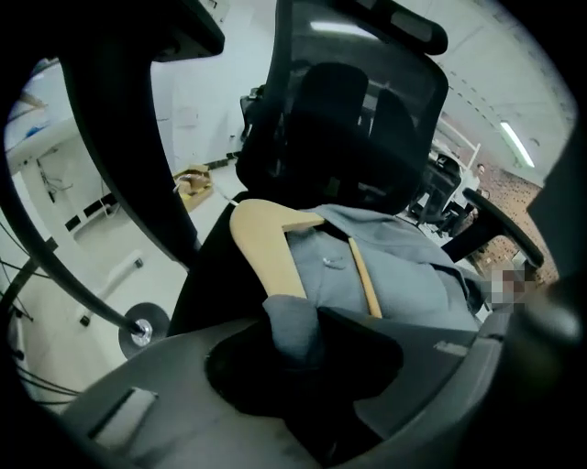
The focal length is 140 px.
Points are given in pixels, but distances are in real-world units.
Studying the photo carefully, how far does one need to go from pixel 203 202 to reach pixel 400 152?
4.222ft

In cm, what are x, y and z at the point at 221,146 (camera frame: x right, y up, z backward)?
(-103.5, 126.1, -159.2)

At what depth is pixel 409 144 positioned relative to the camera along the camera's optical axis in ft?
0.829

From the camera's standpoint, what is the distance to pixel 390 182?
0.322 meters

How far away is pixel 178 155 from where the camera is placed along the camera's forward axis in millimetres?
1058

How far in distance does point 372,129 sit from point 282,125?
196 mm

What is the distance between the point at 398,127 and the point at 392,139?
1.53 inches

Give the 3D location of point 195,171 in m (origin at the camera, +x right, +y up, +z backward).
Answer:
(-0.914, 0.592, -1.037)

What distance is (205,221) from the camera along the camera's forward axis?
89.0cm

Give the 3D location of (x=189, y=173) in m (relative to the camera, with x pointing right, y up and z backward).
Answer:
(-0.981, 0.579, -1.026)

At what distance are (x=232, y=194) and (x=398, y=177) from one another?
4.441 feet

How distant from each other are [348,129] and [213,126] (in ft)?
6.331

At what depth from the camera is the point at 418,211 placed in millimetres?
1316

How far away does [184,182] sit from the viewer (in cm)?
82.1

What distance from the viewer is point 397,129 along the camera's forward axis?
235 mm

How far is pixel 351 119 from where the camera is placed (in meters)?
0.220

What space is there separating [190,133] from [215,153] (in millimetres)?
477

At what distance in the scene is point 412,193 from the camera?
338 millimetres
